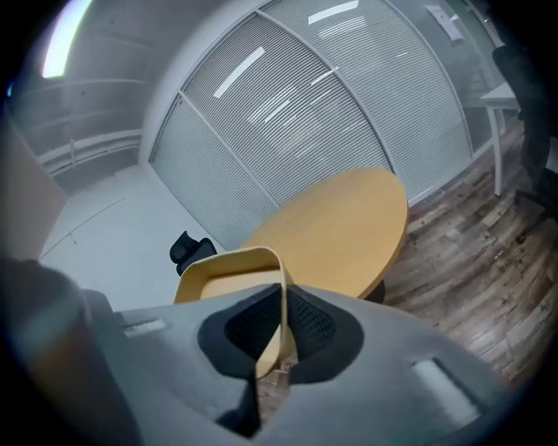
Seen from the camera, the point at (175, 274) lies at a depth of 1.32 m.
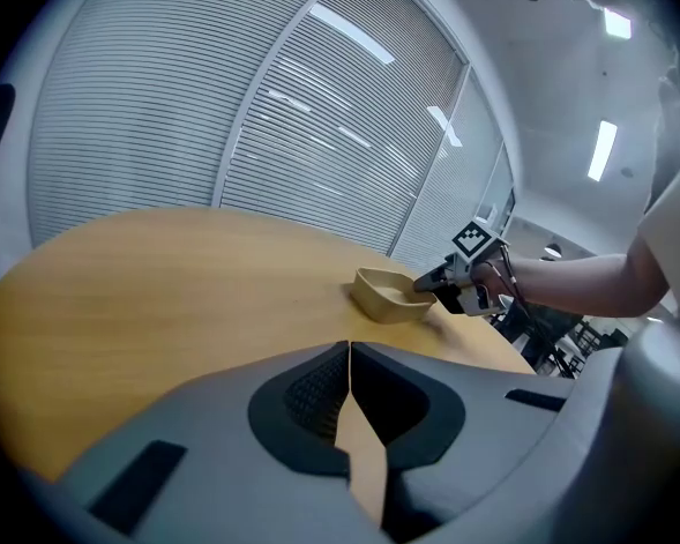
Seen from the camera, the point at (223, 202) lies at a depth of 0.65 m.
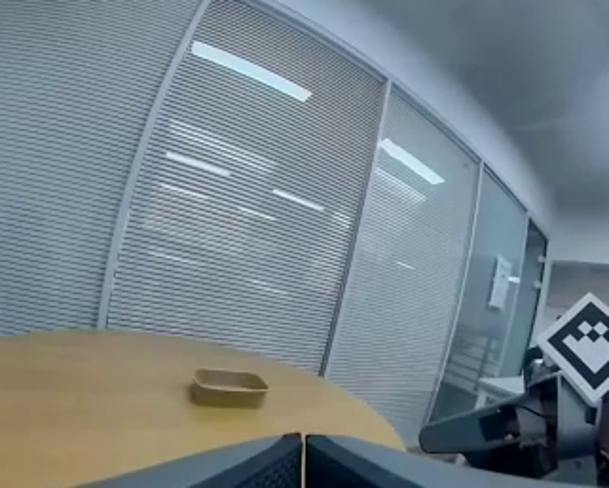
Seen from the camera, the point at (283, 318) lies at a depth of 1.48 m.
